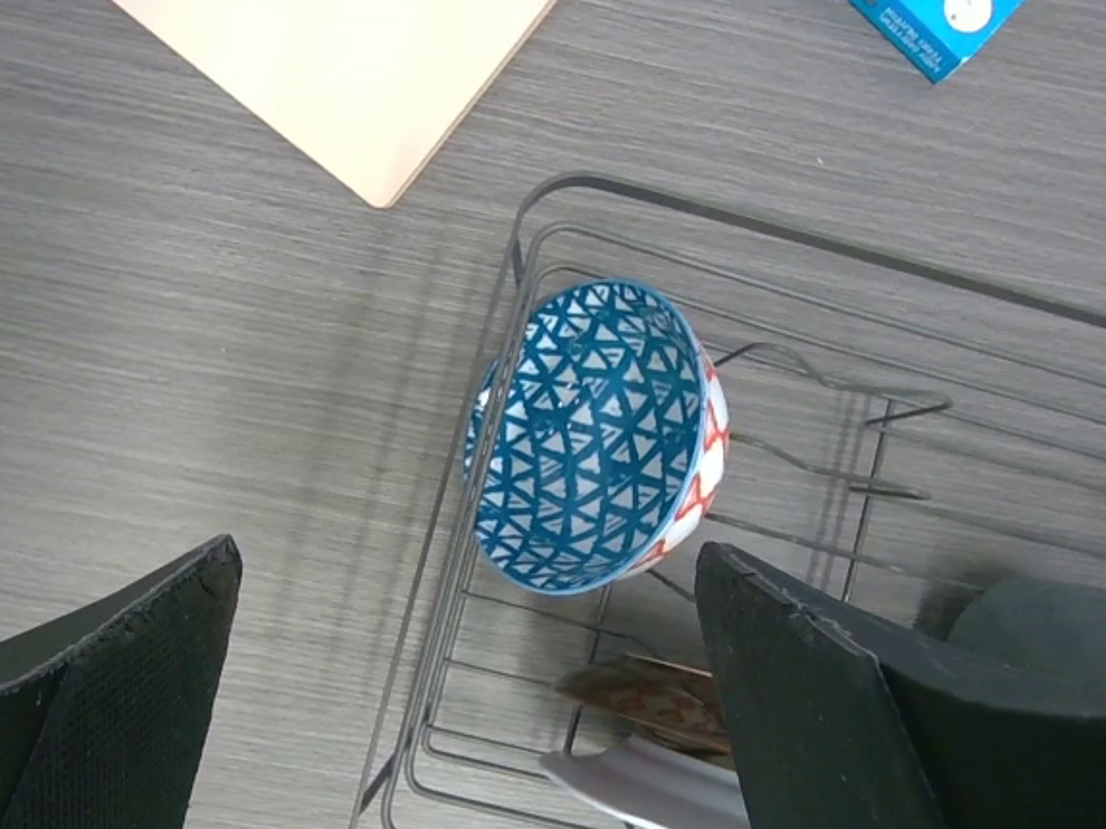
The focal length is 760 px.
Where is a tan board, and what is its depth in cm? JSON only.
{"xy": [364, 81], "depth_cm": 34.7}
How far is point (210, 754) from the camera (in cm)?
34.3
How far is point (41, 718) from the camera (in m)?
0.081
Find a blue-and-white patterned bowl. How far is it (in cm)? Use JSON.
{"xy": [608, 456], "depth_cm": 31.9}
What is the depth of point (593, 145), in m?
0.357
